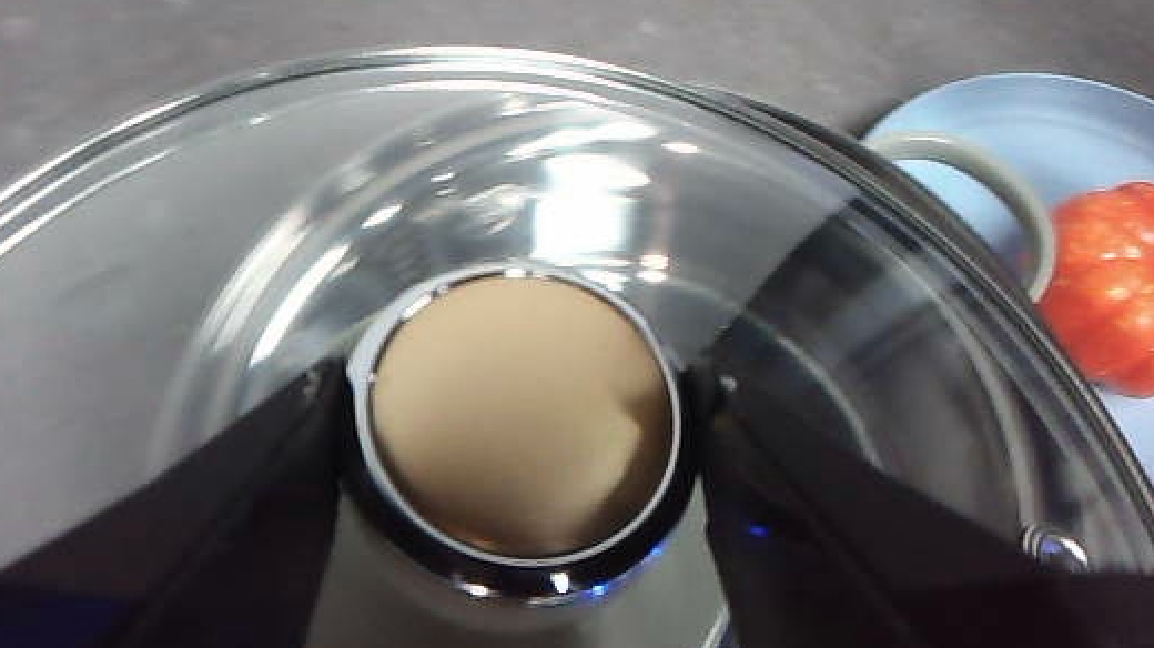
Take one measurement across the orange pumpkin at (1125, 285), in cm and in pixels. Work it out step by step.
Real span ≈ 8.0 cm
Edge pixels: (1125, 185), (1125, 393)
Apparent span = 393 - 185 = 208 px
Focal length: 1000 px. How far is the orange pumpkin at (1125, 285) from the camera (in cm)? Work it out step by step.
Distance from the camera = focal length · real span / apparent span = 1000 · 8.0 / 208 = 38.5 cm
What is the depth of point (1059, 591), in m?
0.061
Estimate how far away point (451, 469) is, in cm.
11.4
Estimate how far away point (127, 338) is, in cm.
17.8
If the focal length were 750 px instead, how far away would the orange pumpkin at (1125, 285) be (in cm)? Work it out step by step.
Distance from the camera = focal length · real span / apparent span = 750 · 8.0 / 208 = 28.8 cm
